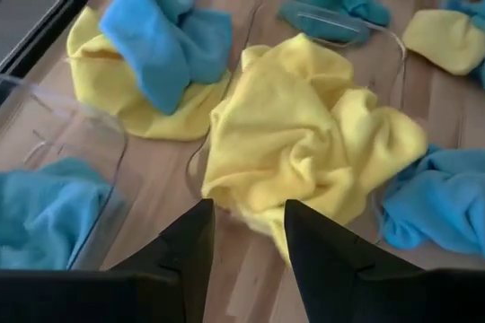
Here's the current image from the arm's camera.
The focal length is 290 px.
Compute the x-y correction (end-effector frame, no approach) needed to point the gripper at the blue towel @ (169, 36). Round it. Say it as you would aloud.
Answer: Eight centimetres left, eight centimetres up.
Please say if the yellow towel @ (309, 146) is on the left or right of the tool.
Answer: Right.
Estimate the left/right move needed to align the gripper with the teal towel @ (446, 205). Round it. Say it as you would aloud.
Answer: Twenty-two centimetres right.
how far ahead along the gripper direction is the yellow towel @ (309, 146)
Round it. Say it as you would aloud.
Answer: Sixteen centimetres.
